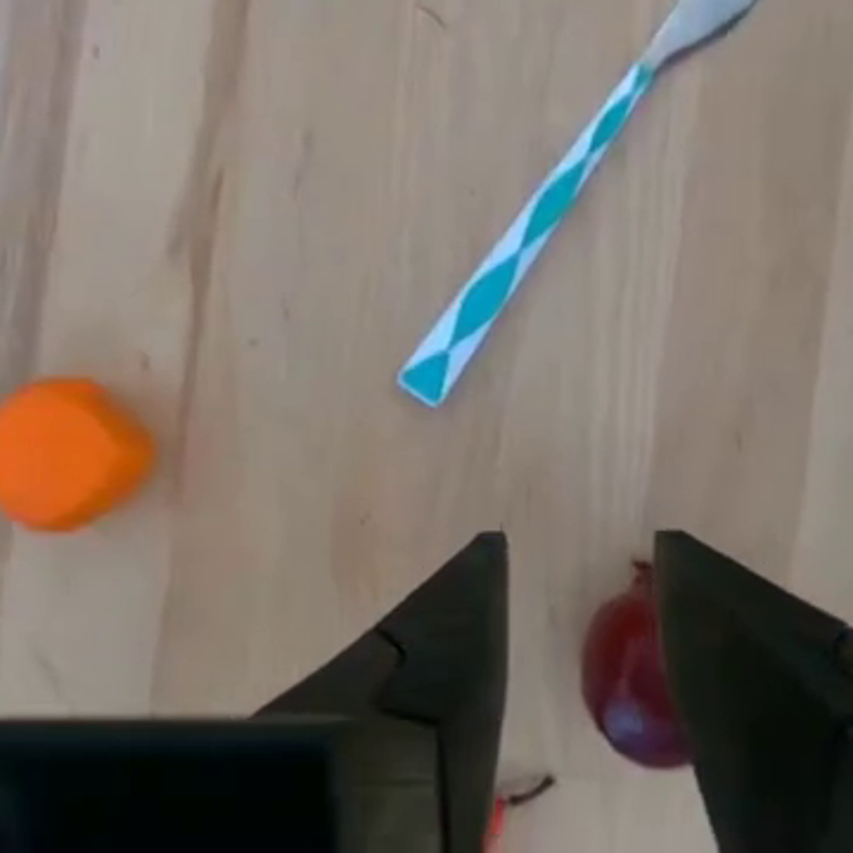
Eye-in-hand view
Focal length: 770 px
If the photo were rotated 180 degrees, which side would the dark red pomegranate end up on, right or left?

left

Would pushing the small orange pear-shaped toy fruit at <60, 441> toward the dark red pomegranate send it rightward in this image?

yes

